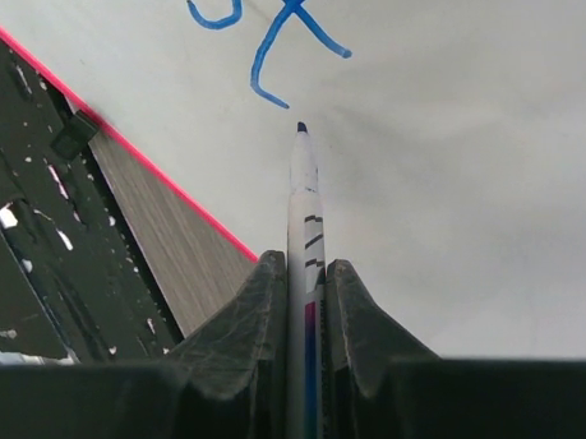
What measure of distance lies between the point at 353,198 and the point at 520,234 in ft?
0.213

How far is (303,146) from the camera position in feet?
0.559

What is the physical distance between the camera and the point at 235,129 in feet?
0.748

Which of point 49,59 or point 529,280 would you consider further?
point 49,59

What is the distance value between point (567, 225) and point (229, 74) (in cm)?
13.1

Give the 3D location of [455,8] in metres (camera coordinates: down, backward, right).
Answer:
(-0.058, -0.147, 0.045)

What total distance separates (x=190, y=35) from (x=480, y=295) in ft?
0.498

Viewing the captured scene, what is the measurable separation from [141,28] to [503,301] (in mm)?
179

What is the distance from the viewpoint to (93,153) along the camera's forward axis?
1.020 feet

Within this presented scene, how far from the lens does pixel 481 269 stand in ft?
0.688

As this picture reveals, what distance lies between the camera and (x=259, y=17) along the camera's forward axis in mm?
183

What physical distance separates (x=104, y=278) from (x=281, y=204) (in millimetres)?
139

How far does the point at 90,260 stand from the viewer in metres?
0.326

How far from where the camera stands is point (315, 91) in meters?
0.192

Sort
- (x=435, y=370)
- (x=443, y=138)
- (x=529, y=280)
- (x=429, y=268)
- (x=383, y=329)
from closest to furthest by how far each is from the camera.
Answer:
(x=435, y=370)
(x=383, y=329)
(x=443, y=138)
(x=529, y=280)
(x=429, y=268)

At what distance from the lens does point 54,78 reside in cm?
26.9

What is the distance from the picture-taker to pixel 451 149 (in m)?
0.180

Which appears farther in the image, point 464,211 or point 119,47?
point 119,47

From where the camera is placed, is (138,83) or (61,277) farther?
(61,277)

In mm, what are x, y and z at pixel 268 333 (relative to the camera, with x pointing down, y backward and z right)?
(19, -91, -4)

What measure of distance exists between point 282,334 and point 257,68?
0.131 meters

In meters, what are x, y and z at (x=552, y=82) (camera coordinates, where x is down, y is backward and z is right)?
(-0.038, -0.146, 0.071)

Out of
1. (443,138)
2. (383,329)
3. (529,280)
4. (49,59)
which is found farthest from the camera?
(49,59)
